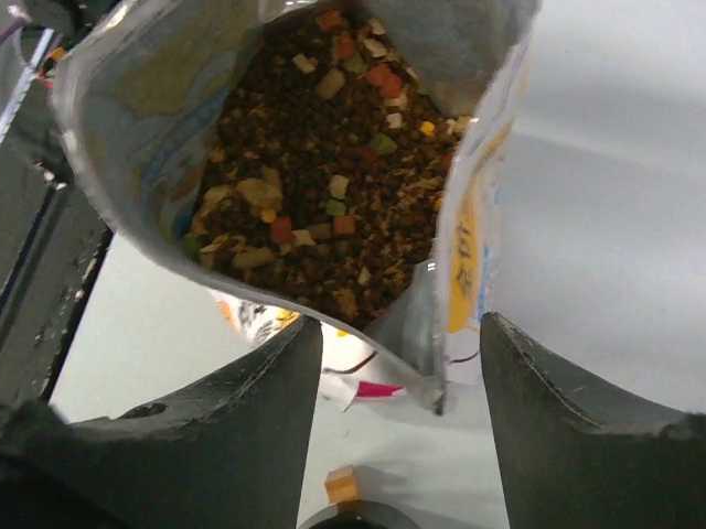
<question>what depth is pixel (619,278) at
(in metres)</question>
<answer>Looks like 0.410 m.</answer>
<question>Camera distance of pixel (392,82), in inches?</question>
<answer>12.1 in or so.</answer>
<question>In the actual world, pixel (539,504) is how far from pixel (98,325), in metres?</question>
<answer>roughly 0.420 m</answer>
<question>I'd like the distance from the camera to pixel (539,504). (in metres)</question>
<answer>About 0.083 m from the camera.</answer>
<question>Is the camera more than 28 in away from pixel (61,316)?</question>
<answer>no</answer>
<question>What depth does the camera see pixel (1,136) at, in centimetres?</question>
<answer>Its depth is about 46.1 cm.</answer>
